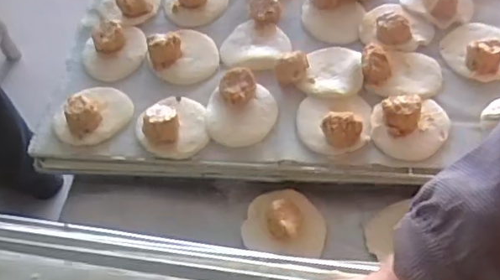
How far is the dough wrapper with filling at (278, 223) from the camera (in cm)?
61.2
